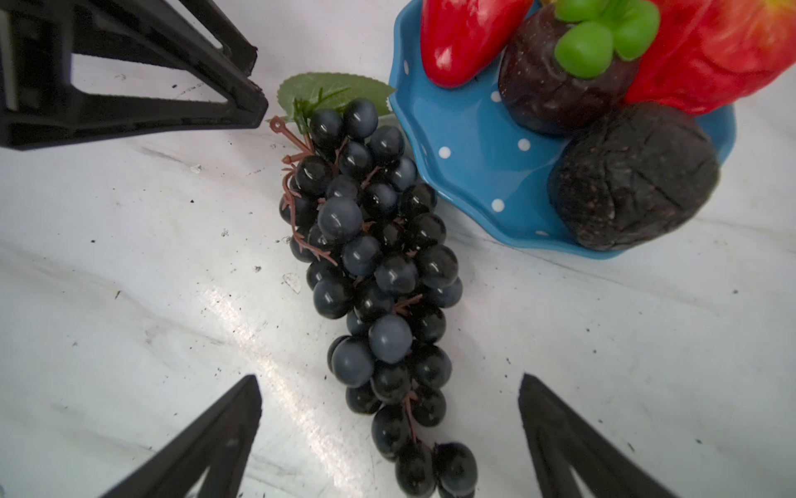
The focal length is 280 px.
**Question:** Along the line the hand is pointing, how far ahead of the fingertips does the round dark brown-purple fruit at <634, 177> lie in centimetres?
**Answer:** It's 5 cm.

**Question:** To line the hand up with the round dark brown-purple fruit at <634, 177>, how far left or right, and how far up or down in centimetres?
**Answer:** Move 10 cm right and 6 cm up.

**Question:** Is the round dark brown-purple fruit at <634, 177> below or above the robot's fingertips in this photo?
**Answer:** The round dark brown-purple fruit at <634, 177> appears above the robot's fingertips in the photo.

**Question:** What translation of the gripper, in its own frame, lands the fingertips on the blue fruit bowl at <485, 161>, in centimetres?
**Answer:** The fingertips will meet the blue fruit bowl at <485, 161> after a gripper-frame move of 6 cm right, 5 cm up and 11 cm forward.

